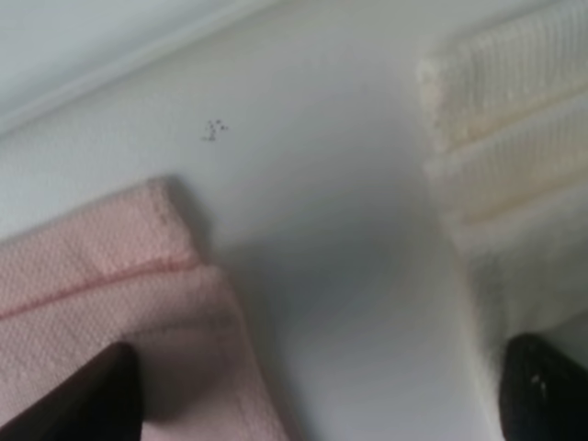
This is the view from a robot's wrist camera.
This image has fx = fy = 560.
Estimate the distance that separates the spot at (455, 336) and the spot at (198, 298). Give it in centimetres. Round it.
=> 5
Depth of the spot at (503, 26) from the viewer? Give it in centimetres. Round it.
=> 10
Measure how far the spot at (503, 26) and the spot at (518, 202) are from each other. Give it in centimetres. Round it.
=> 3
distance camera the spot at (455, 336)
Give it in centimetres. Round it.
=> 11
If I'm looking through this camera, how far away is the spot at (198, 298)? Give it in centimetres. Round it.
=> 11
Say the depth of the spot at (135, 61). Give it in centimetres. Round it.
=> 10
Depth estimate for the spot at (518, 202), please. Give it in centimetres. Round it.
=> 11
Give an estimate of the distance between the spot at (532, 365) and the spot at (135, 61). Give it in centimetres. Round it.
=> 9
